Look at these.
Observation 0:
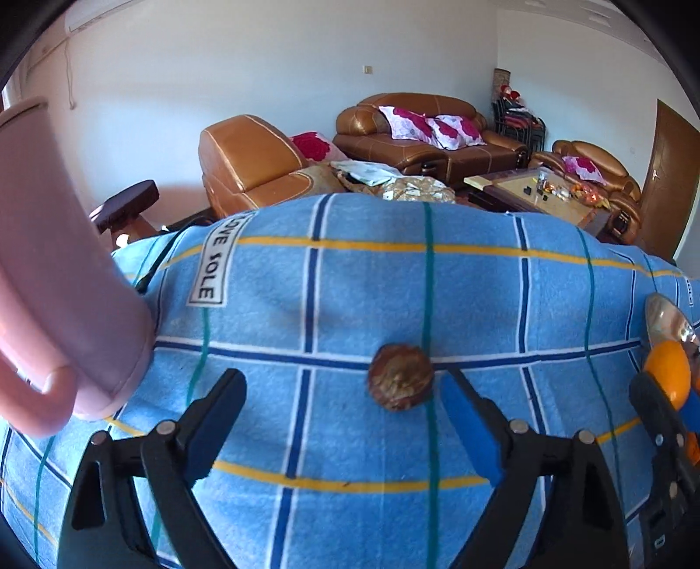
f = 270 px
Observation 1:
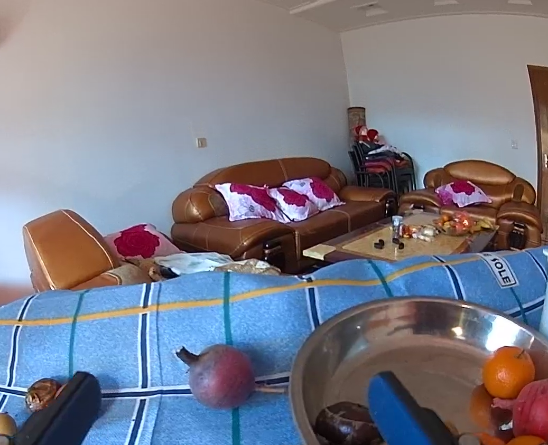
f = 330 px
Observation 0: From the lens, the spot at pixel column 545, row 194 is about one thousand one hundred seventy-three millimetres away.
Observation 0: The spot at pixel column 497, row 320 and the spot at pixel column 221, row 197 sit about one thousand three hundred fifty-eight millimetres from each other.
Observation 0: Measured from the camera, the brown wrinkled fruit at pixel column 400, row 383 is one hundred forty-one millimetres away.
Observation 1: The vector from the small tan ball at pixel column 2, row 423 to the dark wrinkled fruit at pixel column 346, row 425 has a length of two hundred sixty-four millimetres.
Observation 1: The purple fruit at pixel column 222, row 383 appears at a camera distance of one hundred ninety-nine millimetres.
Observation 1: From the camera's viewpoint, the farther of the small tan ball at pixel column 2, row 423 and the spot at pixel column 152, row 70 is the spot at pixel column 152, row 70.
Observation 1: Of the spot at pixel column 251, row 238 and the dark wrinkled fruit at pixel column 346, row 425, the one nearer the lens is the dark wrinkled fruit at pixel column 346, row 425.
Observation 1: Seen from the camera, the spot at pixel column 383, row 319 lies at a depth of two hundred sixty-seven millimetres.
